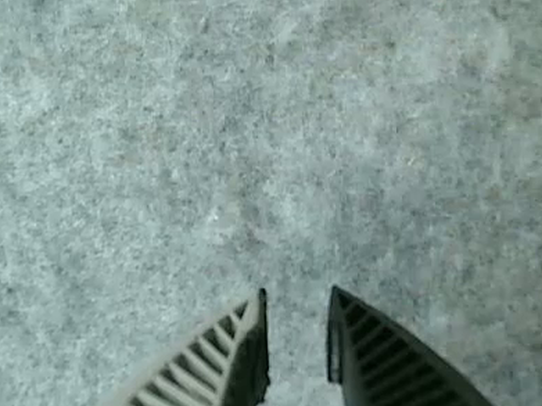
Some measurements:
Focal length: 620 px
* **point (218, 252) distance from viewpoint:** 0.16 meters
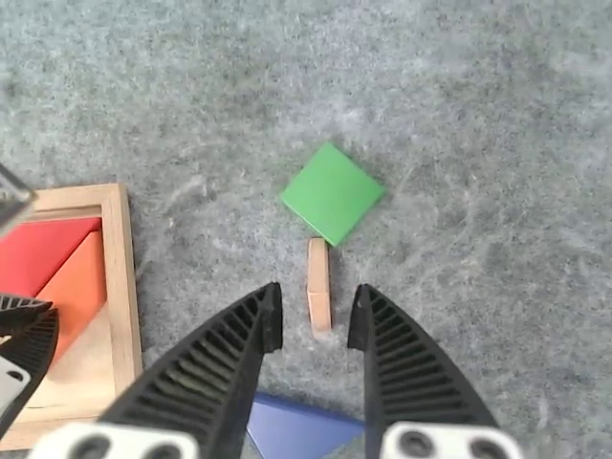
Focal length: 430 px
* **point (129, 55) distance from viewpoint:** 0.22 meters
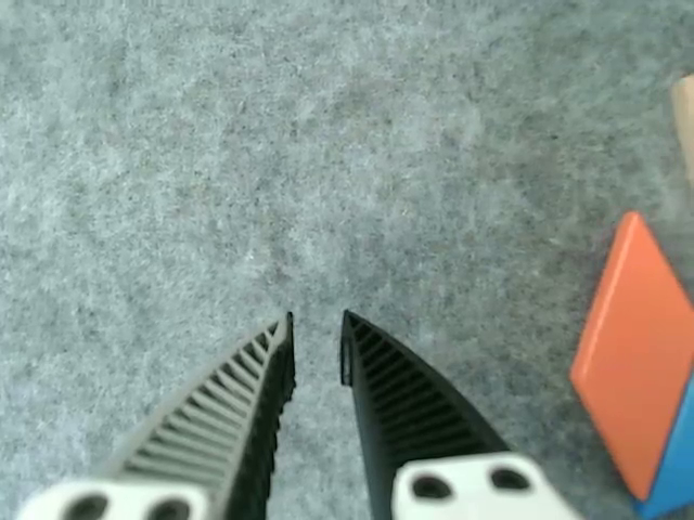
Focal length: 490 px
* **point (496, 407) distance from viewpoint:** 0.15 meters
